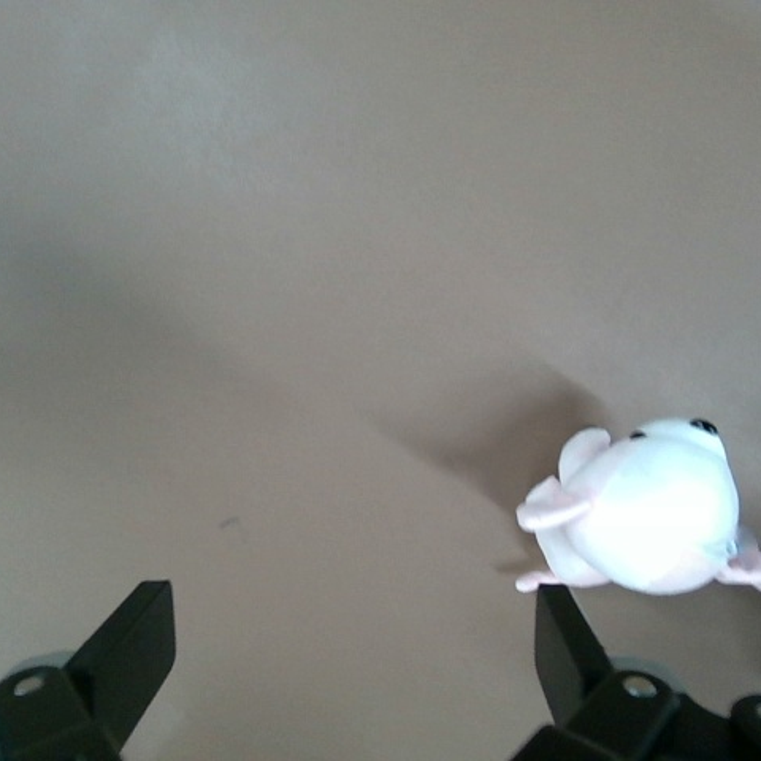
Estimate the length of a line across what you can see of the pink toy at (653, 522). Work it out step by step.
True size ≈ 10.4 cm
Edge pixels: (651, 593), (656, 420)
Apparent size = √((656 - 651)² + (593 - 420)²) = 173 px
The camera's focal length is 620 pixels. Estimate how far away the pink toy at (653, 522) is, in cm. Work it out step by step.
Depth = focal length × true size / apparent size = 620 × 10.4 / 173 = 37.3 cm
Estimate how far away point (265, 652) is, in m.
0.54
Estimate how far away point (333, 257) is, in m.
0.51
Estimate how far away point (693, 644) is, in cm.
51.8
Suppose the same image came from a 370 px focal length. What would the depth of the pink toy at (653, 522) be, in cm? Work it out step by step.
Depth = focal length × true size / apparent size = 370 × 10.4 / 173 = 22.2 cm
